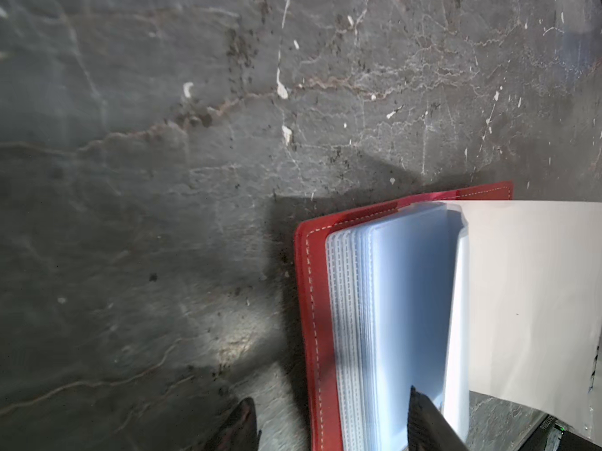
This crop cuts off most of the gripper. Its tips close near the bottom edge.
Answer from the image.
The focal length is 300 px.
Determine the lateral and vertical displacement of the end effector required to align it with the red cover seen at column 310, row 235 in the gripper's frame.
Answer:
Left: 0.007 m, up: 0.048 m.
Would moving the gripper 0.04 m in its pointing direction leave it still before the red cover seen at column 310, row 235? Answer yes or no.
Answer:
No.
